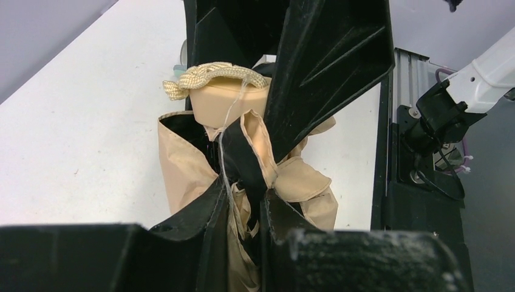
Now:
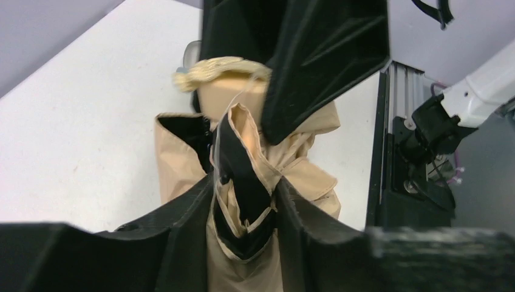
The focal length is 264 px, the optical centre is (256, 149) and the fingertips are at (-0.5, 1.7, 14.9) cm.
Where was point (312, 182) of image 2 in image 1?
[303, 183]
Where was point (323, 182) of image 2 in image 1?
[315, 183]
